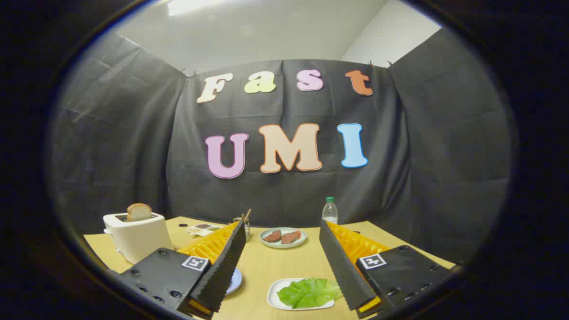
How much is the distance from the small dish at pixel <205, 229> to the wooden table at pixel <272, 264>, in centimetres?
46 cm
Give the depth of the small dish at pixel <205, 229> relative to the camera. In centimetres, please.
68 cm
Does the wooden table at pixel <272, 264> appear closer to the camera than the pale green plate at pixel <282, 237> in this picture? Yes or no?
Yes
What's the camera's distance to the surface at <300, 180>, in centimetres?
92 cm
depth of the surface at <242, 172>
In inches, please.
37 in
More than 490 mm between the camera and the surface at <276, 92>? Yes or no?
Yes
